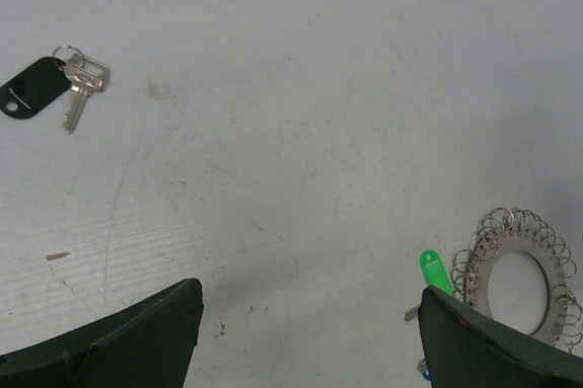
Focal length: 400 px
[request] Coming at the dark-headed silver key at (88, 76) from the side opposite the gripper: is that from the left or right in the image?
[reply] Left
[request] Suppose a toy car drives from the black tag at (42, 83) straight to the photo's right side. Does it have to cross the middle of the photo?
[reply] Yes
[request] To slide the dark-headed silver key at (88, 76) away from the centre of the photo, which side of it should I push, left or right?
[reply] Right
